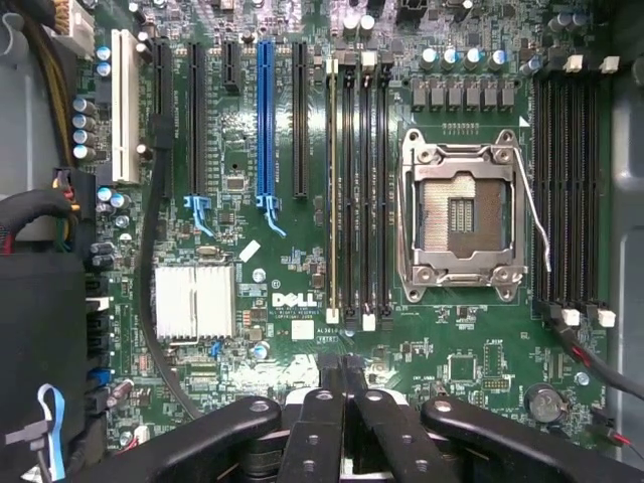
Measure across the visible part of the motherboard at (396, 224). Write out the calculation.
Physical span ≈ 30.8 cm
Edge pixels: (98, 224), (608, 224)
Span in pixels = 608 − 98 = 510 px
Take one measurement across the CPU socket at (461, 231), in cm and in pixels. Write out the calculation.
Physical span ≈ 8.4 cm
Edge pixels: (460, 144), (462, 286)
Span in pixels = √((462 − 460)² + (286 − 144)²) = 142 px
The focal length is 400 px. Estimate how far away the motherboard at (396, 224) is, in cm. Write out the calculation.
Distance = focal length × physical span ÷ span in pixels = 400 × 30.8 ÷ 510 = 24.2 cm
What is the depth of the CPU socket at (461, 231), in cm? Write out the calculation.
Distance = focal length × physical span ÷ span in pixels = 400 × 8.4 ÷ 142 = 23.7 cm
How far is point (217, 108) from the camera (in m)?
0.237
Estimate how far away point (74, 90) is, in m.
0.234
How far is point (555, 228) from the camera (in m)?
0.232
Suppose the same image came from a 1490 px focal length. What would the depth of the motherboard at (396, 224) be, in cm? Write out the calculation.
Distance = focal length × physical span ÷ span in pixels = 1490 × 30.8 ÷ 510 = 90.0 cm
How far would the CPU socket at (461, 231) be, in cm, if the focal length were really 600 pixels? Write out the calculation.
Distance = focal length × physical span ÷ span in pixels = 600 × 8.4 ÷ 142 = 35.5 cm
